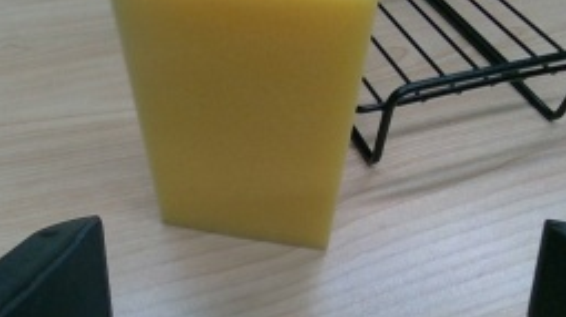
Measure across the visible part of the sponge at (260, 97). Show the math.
Physical span: about 6.6 cm
Endpoints: (134, 97), (356, 97)
Span in the image = 356 - 134 = 222 px
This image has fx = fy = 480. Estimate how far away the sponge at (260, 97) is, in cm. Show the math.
Distance = focal length * physical span / span in the image = 480 * 6.6 / 222 = 14.3 cm
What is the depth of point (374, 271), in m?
0.191
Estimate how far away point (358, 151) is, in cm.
23.1
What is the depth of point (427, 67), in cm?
27.6
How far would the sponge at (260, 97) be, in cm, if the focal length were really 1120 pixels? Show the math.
Distance = focal length * physical span / span in the image = 1120 * 6.6 / 222 = 33.3 cm
